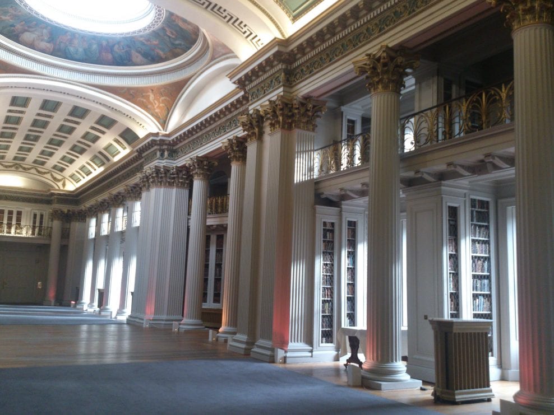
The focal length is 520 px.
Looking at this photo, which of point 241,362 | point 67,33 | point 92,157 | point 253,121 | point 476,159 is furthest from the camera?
point 92,157

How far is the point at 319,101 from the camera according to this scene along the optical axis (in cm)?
1170

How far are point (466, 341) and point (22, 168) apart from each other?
3274 cm

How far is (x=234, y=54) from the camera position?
15.4 m

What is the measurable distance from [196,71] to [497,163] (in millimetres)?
12212

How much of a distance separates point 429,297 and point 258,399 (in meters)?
3.89

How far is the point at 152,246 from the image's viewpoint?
18.9 metres

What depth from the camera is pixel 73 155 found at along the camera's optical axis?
29.6m

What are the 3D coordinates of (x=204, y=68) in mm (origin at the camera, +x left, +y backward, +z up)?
(2432, -17281, 4676)

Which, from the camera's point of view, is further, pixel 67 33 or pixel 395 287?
pixel 67 33

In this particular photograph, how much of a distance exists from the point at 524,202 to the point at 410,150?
9.98 ft

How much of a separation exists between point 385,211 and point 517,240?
2641mm

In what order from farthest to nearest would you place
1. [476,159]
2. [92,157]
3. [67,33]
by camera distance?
[92,157], [67,33], [476,159]

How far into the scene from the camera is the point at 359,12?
9.59 metres

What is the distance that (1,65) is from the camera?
18109 millimetres

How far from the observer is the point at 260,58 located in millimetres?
12000

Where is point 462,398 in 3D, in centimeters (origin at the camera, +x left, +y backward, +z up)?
(-255, -707, -262)

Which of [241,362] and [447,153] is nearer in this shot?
[447,153]

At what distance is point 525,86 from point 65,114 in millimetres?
21206

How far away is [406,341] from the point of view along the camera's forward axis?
35.1ft

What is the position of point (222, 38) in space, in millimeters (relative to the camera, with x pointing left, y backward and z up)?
(1405, -13398, 4397)

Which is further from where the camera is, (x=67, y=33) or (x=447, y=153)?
(x=67, y=33)

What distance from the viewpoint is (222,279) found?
1853 centimetres
